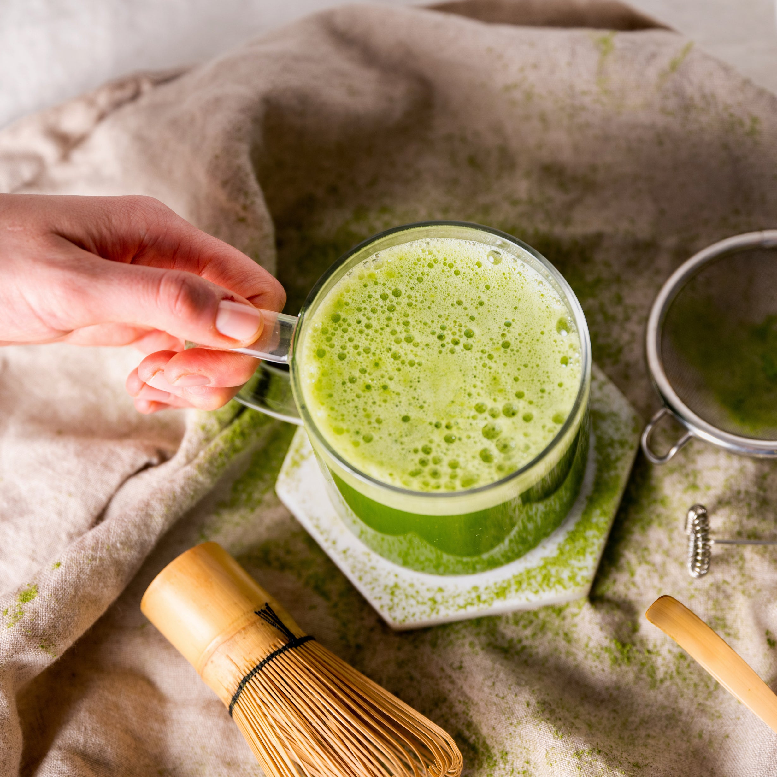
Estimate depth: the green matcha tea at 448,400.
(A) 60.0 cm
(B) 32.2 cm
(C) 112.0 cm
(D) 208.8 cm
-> B
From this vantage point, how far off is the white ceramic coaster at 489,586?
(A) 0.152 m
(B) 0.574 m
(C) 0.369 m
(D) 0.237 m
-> C
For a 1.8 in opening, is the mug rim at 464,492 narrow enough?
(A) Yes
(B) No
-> B
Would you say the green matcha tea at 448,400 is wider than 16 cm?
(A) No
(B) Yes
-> A
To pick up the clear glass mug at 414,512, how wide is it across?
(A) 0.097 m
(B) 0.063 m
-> A
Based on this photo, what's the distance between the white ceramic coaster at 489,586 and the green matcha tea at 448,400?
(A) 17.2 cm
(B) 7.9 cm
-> B
